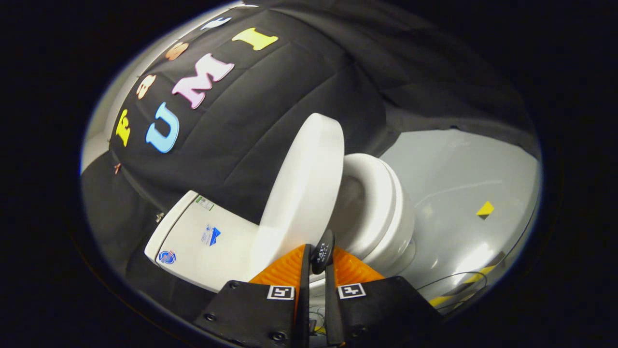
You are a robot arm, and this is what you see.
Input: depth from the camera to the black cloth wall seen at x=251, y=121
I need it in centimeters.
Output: 67.9 cm
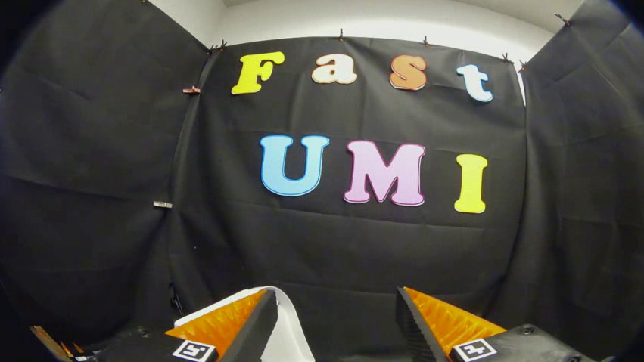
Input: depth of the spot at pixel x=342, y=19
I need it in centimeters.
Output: 145.2 cm
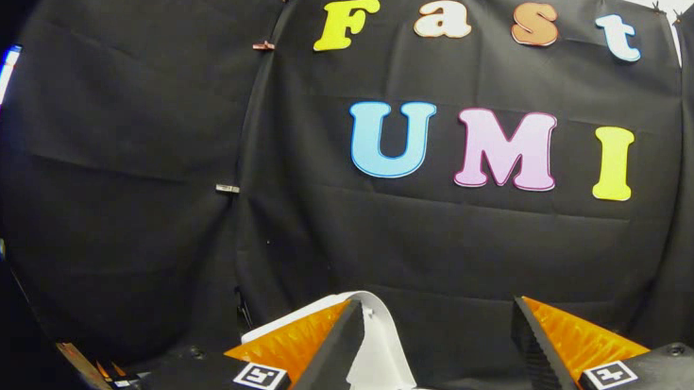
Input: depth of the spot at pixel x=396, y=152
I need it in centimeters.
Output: 107.1 cm
